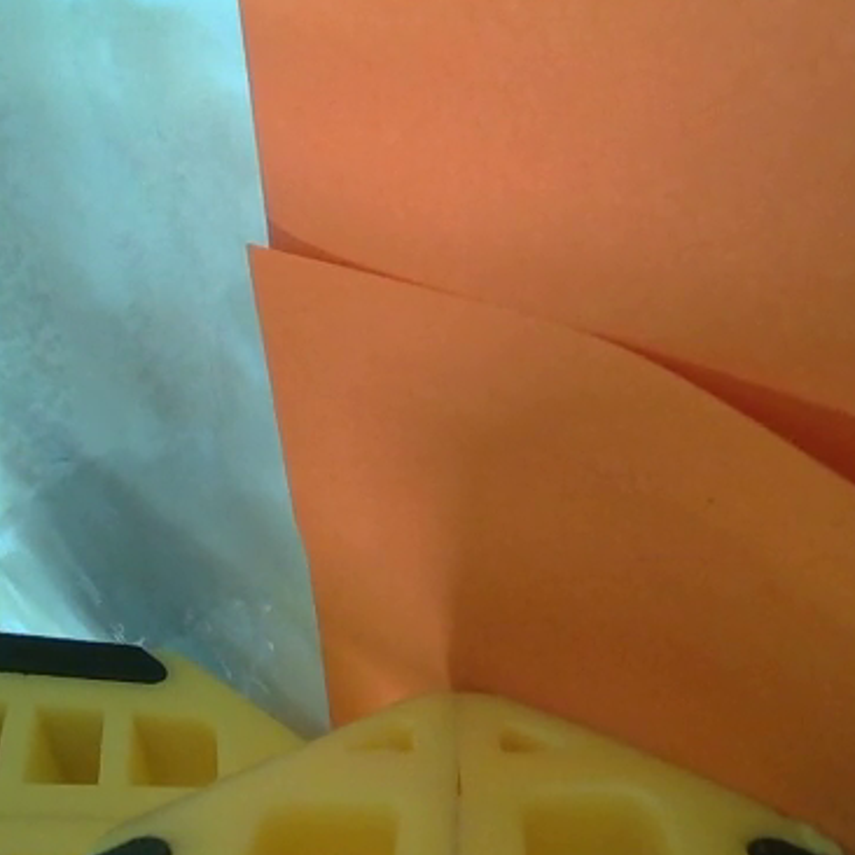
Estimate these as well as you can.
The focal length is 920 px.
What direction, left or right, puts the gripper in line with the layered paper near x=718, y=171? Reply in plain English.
With the gripper as reference, the layered paper near x=718, y=171 sits to the right.

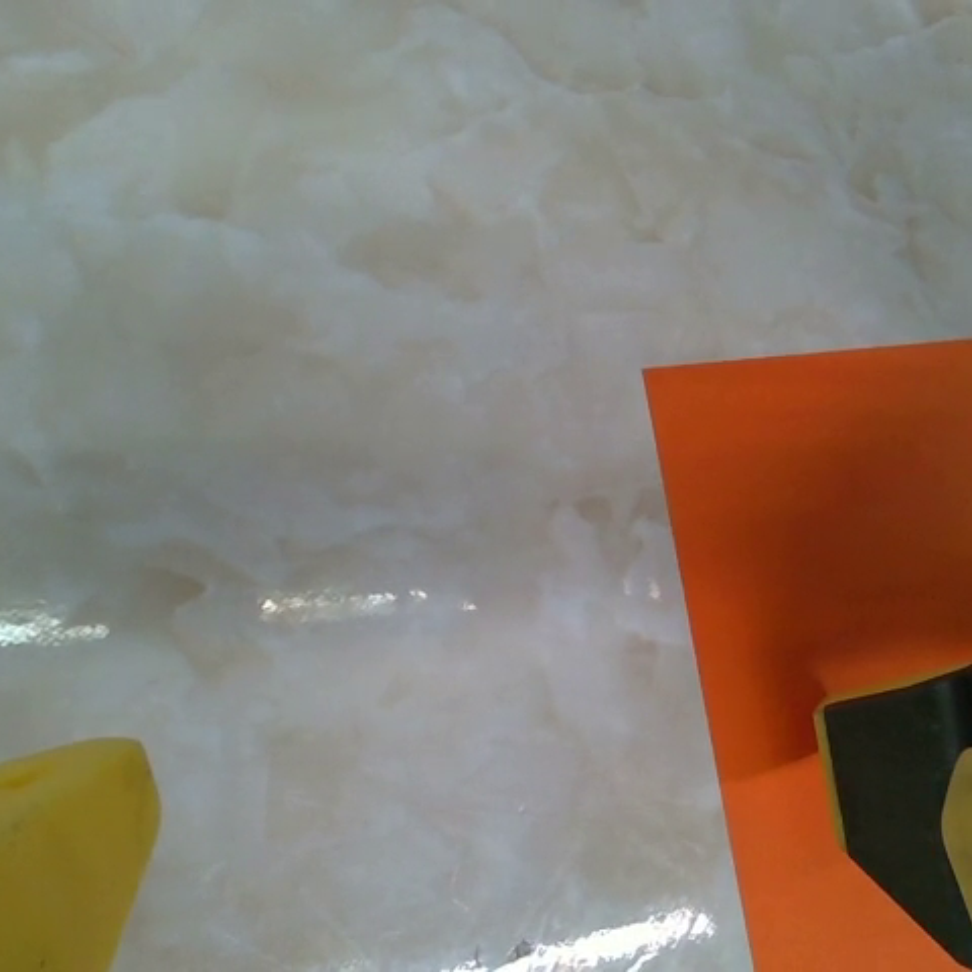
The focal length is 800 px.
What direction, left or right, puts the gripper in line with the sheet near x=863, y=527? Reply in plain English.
With the gripper as reference, the sheet near x=863, y=527 sits to the right.

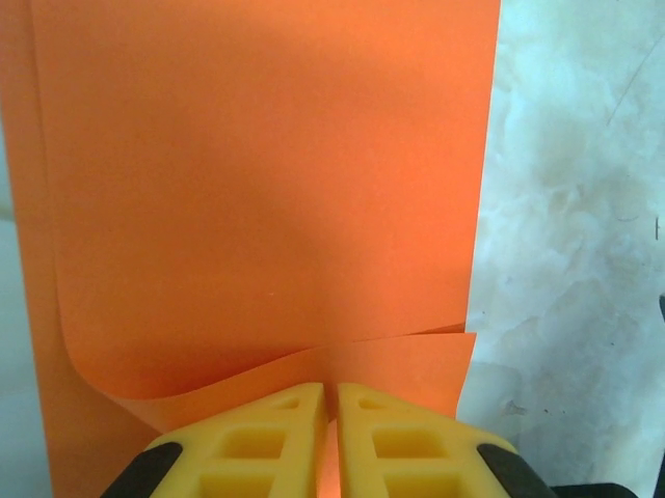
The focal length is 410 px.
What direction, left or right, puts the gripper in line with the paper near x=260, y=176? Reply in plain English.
With the gripper as reference, the paper near x=260, y=176 sits to the left.

